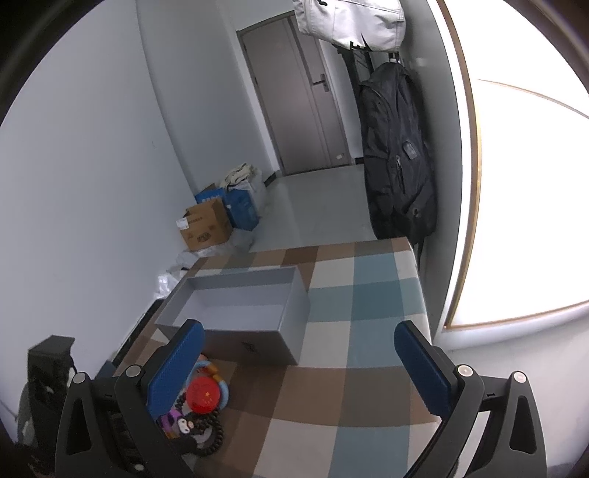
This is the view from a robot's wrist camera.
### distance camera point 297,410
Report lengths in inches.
7in.

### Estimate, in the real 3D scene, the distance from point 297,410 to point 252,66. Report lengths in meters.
2.83m.

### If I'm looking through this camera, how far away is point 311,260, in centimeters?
37cm.

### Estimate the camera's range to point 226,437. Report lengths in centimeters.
16cm.

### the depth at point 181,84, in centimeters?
112cm.

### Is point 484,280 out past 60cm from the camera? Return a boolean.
False

